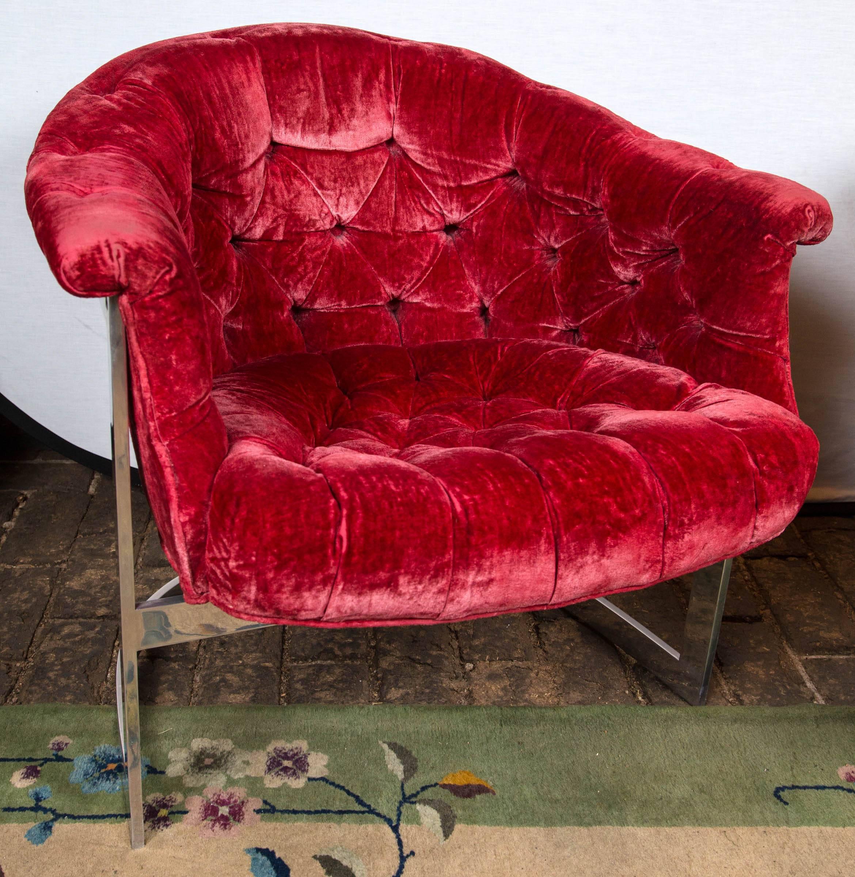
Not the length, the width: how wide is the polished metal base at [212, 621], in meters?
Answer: 0.57 metres
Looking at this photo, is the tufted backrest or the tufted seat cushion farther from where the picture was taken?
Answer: the tufted backrest
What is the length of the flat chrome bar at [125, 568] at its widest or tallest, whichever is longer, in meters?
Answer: 0.50 metres
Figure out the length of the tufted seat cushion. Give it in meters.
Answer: 0.54 metres
